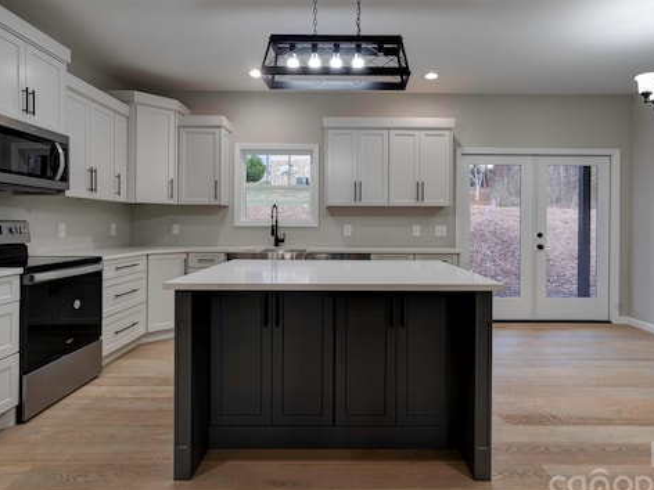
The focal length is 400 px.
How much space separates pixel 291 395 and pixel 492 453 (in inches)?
42.3

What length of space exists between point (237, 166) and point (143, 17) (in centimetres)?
186

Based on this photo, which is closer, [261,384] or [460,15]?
[261,384]

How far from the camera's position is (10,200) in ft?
9.89

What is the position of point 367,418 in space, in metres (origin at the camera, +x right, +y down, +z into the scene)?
(0.22, 0.90, 2.09)

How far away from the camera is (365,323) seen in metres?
2.05

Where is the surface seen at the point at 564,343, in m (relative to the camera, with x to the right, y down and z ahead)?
(2.33, 0.97, 3.79)

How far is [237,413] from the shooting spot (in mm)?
2128

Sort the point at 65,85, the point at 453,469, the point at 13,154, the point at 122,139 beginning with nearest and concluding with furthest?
the point at 453,469
the point at 13,154
the point at 65,85
the point at 122,139

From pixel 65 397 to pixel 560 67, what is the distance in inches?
194

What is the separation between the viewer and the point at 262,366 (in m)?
2.09

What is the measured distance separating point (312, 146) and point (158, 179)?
168cm

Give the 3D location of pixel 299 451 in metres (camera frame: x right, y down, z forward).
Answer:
(-0.13, 1.06, 2.11)

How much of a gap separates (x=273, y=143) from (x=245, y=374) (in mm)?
3117

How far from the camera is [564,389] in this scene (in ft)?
9.09

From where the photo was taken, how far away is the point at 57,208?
349cm

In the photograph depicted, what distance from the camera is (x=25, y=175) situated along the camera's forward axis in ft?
8.67

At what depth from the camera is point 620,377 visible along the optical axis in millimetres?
2971

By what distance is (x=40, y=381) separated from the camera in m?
2.54

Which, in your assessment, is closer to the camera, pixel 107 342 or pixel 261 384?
pixel 261 384

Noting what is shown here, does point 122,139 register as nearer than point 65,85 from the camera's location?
No

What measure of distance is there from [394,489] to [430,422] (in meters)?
0.40

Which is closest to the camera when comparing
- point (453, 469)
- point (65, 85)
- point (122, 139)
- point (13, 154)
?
point (453, 469)
